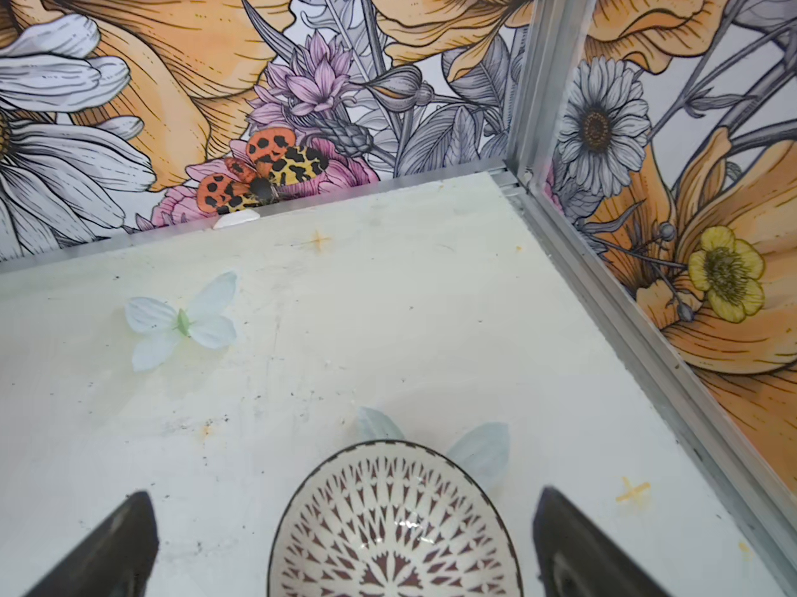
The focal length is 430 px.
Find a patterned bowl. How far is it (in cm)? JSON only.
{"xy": [395, 547], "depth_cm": 23.9}
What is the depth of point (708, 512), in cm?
24.9
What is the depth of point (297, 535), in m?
0.22
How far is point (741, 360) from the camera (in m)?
0.31
